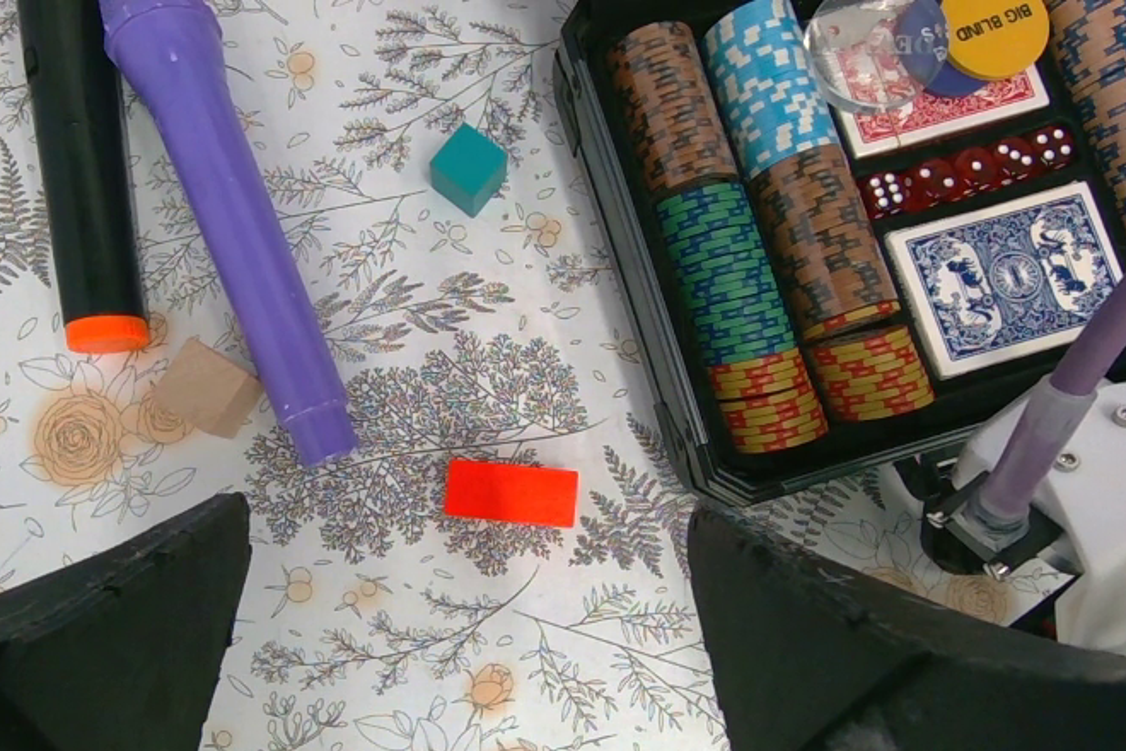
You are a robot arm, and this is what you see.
Estimate the real-world distance between the card deck at pixel (1000, 273) and the tan block at pixel (205, 384).
A) 136 in B) 63 in C) 29 in D) 13 in
D
is the teal block at pixel (470, 166) over 2.1 in wide
A) Yes B) No
B
Tell me the distance between the red block at pixel (512, 492) and the teal block at pixel (470, 166).
A) 6 in B) 3 in C) 1 in D) 2 in
A
What is the true 3D distance from the purple cylinder at pixel (224, 207) to the black marker at pixel (79, 171)?
A) 1 in B) 5 in C) 3 in D) 11 in
C
